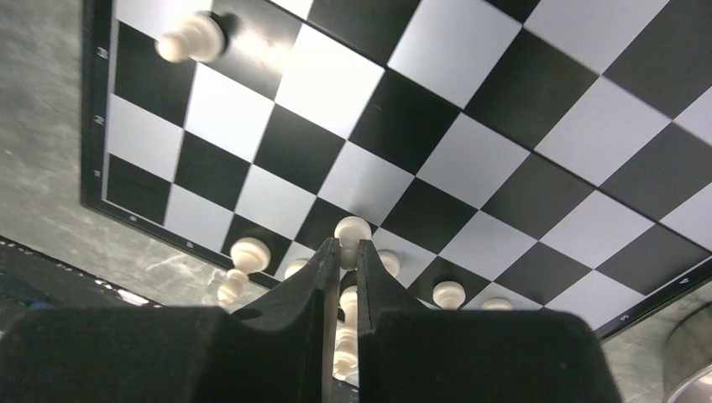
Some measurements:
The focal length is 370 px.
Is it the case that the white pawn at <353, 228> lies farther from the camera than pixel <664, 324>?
No

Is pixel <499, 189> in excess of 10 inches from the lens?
No

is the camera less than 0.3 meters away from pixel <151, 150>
Yes

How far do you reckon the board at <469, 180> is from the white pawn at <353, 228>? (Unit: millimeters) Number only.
52

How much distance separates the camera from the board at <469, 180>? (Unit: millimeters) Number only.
148

